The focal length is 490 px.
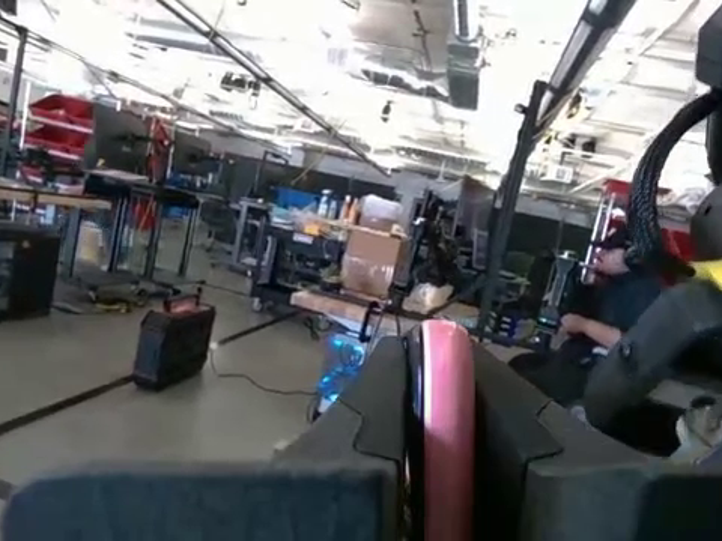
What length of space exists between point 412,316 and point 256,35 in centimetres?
389.9

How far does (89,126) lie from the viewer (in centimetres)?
371.7

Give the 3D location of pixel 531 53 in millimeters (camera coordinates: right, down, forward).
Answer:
(1487, -1891, 4186)

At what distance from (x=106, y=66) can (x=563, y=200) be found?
4.636 meters

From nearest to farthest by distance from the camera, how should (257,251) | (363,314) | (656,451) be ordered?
(656,451)
(363,314)
(257,251)

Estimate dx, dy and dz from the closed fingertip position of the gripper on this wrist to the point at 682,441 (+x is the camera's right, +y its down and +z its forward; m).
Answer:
(0.086, 0.033, 0.037)

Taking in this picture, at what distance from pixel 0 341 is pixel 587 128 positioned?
200.57 inches

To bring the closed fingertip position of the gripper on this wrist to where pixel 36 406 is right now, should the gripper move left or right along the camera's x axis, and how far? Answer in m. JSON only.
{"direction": "left", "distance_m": 1.401}

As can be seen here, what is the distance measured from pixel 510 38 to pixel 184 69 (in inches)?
120.85

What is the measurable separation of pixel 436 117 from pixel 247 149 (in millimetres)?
1959

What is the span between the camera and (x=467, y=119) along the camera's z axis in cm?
498.6

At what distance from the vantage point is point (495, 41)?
4.124 meters

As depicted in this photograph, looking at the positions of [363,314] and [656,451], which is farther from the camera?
[363,314]

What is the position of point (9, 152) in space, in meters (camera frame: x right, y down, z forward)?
(-2.393, -0.805, 3.372)

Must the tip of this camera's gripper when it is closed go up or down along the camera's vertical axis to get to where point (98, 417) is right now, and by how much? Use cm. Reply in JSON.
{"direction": "down", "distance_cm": 61.6}

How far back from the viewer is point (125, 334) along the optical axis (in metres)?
3.179

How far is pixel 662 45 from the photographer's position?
379.2cm

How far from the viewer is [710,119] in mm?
181

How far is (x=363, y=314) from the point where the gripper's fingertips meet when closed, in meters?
1.814

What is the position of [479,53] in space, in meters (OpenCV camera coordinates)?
(1.054, -1.936, 4.307)

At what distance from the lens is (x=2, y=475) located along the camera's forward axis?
163.6 centimetres

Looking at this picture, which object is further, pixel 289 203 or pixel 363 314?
pixel 289 203

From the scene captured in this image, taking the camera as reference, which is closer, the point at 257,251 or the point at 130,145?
the point at 130,145

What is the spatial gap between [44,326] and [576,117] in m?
4.899

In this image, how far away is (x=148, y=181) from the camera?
4.110 m

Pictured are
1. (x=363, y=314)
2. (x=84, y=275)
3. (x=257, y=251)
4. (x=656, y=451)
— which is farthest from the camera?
(x=257, y=251)

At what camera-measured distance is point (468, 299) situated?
91.16 inches
